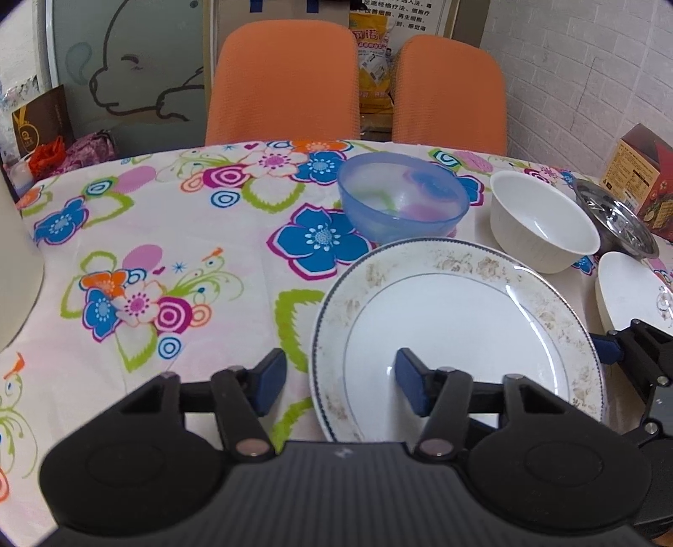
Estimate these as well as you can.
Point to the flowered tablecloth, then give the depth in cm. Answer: (177, 236), 22.0 centimetres
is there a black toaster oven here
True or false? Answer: False.
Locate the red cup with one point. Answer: I'd need a view that shows the red cup, and this one doesn't.
